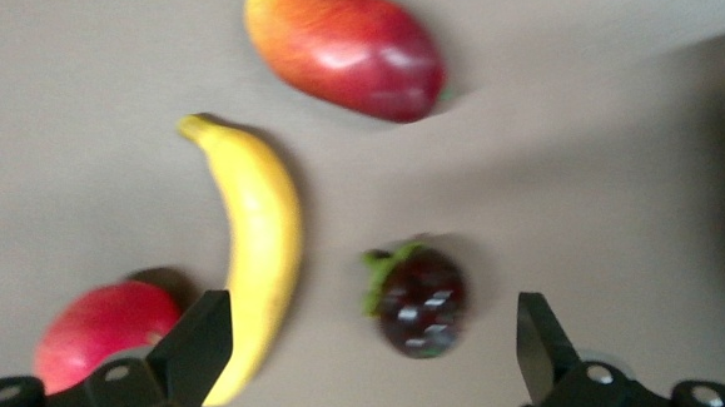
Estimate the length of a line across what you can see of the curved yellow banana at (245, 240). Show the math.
Real span ≈ 15.5 cm
Edges: (235, 127), (258, 368)
Apparent span = √((258 − 235)² + (368 − 127)²) = 242 px
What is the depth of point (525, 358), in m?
0.140
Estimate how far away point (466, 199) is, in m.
0.306
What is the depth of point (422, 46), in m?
0.254
